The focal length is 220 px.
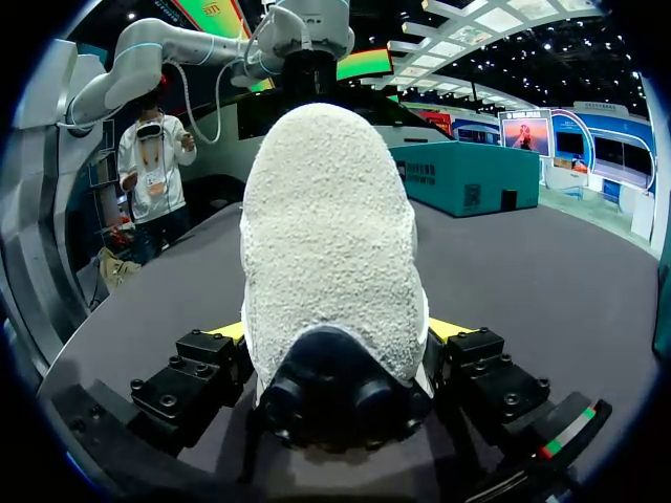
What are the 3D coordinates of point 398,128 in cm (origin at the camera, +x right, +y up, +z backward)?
(71.6, 138.0, -241.0)

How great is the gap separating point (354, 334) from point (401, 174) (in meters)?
0.599

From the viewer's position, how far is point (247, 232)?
0.074m

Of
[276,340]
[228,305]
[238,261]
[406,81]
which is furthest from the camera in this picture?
[406,81]

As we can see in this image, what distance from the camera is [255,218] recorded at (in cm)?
7.4

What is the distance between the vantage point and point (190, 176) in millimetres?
2241

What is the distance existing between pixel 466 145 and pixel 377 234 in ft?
1.204

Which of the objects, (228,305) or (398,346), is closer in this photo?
(398,346)

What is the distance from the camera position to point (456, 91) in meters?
5.143

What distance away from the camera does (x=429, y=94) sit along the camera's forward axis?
5.213 metres

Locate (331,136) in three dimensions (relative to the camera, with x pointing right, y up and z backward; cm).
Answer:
(-0.3, 3.8, -7.5)

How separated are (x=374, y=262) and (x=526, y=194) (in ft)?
1.774

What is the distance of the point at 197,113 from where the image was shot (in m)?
2.101

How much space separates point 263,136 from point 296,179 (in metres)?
2.636

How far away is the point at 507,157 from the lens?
0.339 m

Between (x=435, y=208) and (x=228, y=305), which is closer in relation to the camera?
(x=228, y=305)

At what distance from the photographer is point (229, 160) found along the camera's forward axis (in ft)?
7.458

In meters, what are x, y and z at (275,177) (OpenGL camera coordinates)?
(-0.023, 0.022, -0.074)

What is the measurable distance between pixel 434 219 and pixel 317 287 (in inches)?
14.04

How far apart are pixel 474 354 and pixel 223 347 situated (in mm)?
93

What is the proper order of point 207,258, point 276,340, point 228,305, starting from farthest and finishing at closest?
1. point 207,258
2. point 228,305
3. point 276,340

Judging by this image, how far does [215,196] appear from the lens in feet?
7.790

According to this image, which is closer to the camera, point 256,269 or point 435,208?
point 256,269
